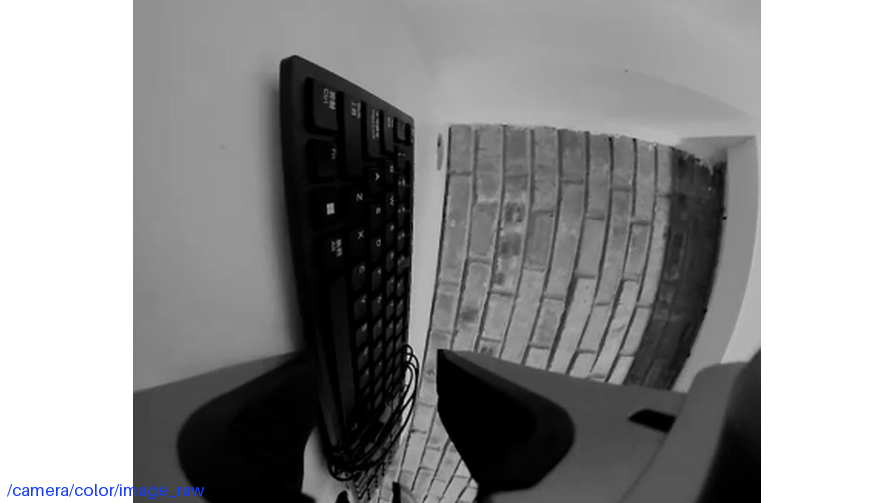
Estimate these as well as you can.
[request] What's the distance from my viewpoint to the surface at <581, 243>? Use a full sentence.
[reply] The surface at <581, 243> appears at a camera distance of 463 mm.
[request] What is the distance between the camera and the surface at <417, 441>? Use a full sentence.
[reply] Along the camera's viewing axis, the surface at <417, 441> is 594 mm out.
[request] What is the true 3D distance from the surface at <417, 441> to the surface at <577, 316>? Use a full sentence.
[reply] The Euclidean distance from the surface at <417, 441> to the surface at <577, 316> measures 563 mm.
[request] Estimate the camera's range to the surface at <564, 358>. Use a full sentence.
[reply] The surface at <564, 358> sits 505 mm from the camera.
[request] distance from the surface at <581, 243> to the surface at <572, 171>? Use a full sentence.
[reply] The surface at <572, 171> lies at a distance from the surface at <581, 243> of about 141 mm.
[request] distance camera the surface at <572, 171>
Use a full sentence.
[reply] The distance between the lens and the surface at <572, 171> is 443 mm.
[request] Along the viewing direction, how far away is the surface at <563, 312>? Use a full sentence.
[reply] Measured from the camera, the surface at <563, 312> is 491 mm away.
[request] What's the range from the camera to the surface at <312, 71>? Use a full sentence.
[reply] The distance from the camera to the surface at <312, 71> is 70 mm.
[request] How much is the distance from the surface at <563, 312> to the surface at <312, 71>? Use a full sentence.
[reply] The straight-line distance between the surface at <563, 312> and the surface at <312, 71> is 557 mm.
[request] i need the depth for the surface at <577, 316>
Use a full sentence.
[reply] The surface at <577, 316> sits 488 mm from the camera.
